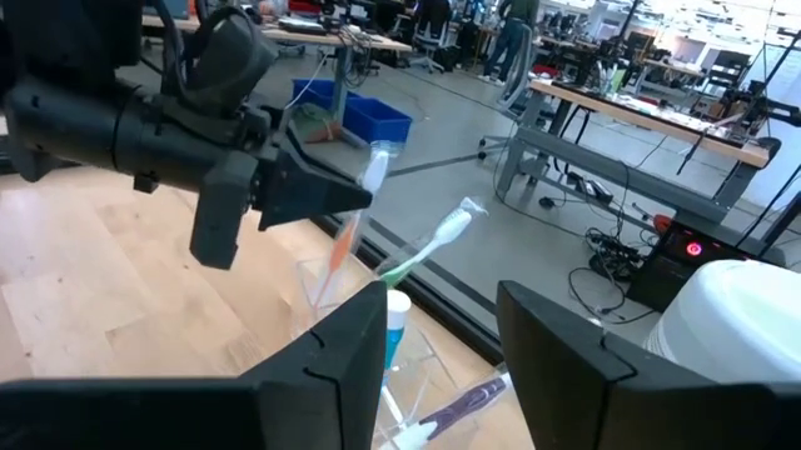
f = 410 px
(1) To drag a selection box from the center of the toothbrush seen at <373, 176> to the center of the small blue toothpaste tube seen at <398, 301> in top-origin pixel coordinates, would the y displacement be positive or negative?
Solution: positive
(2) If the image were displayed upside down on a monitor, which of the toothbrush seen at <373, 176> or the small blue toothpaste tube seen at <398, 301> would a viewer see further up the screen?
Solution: the small blue toothpaste tube
